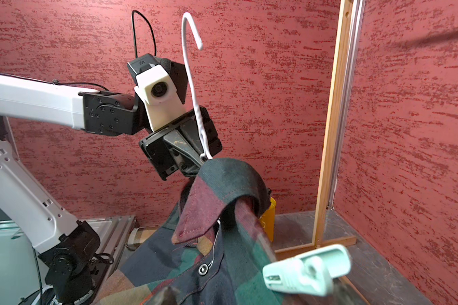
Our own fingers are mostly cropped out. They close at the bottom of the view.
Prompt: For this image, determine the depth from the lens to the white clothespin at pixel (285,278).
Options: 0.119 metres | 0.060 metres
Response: 0.119 metres

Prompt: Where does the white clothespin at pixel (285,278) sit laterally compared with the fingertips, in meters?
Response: 0.016 metres to the right

